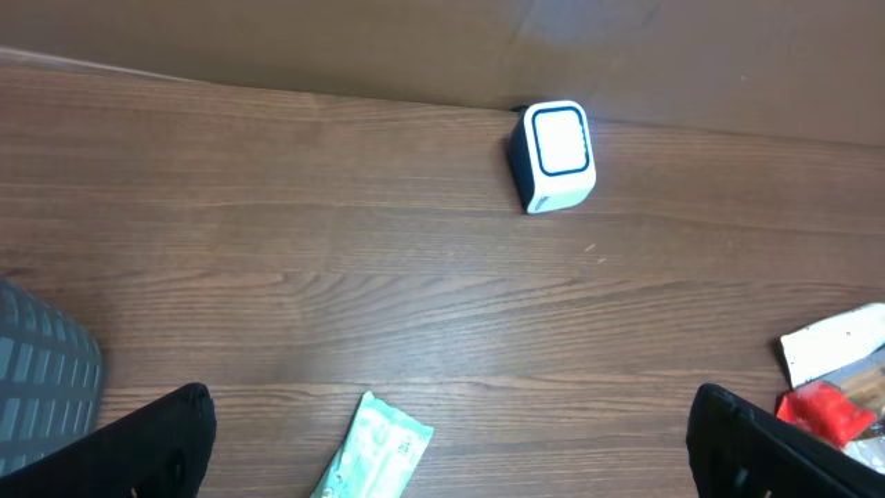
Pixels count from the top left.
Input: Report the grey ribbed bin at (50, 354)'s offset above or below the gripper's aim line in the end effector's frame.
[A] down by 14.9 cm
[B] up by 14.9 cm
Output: [A] down by 14.9 cm
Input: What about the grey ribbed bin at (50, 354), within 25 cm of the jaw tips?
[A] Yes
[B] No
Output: [B] No
